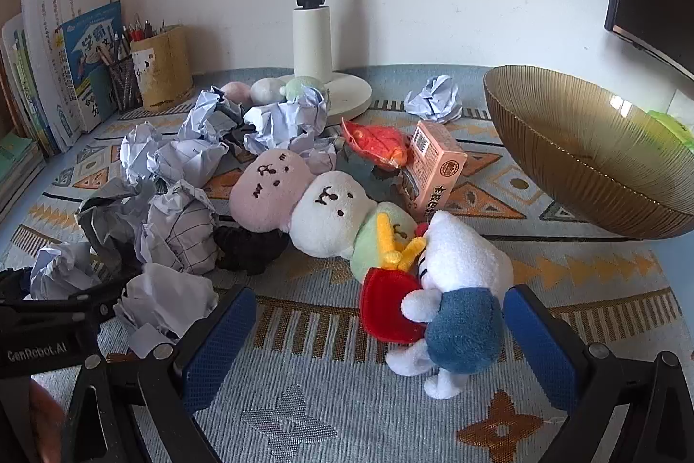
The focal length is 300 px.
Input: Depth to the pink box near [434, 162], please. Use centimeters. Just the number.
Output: 17.4
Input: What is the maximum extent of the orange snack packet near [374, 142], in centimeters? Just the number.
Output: 4.4
